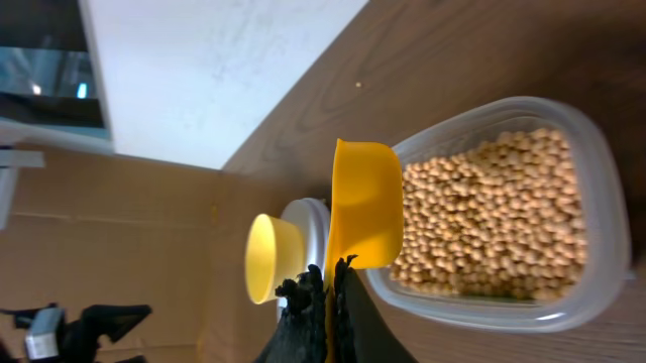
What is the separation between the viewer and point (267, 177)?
73.3cm

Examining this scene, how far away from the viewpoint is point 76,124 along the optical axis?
1046 millimetres

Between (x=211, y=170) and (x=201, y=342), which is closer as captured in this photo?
(x=201, y=342)

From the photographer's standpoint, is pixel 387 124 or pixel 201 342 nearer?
pixel 387 124

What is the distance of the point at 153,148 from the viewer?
3.448 ft

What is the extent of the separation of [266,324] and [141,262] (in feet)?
2.148

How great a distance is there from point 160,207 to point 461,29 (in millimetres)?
1088

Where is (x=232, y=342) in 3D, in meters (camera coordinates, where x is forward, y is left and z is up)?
(0.775, 0.207, -0.388)

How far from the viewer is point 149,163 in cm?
113.8

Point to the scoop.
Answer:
(364,202)

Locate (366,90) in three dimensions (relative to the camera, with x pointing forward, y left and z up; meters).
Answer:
(0.428, -0.062, 0.117)

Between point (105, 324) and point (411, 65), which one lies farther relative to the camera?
point (105, 324)

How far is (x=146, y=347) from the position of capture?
1.008 m

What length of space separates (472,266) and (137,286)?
110.6 centimetres

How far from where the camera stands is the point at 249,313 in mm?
698

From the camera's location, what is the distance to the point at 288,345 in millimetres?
61

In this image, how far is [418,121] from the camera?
0.335m

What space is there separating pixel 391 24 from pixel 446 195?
0.266 meters
